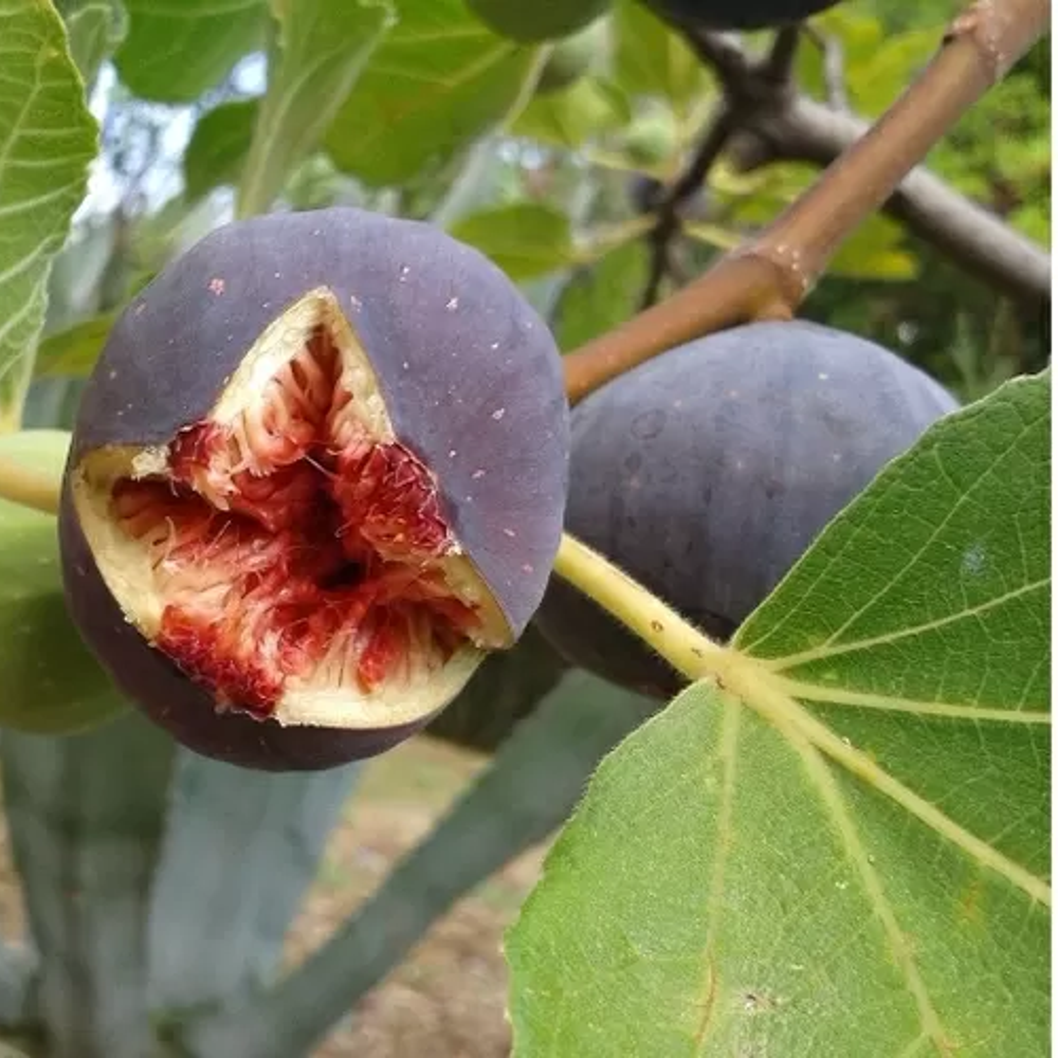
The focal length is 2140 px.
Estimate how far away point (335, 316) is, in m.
0.191
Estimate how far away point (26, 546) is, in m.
0.244
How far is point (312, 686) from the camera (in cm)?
19.7
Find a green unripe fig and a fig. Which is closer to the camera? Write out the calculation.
Green unripe fig: at (3, 602), depth: about 24.7 cm
Fig: at (314, 487), depth: about 20.3 cm
Compare the depths: 20.3 < 24.7
Closer: fig
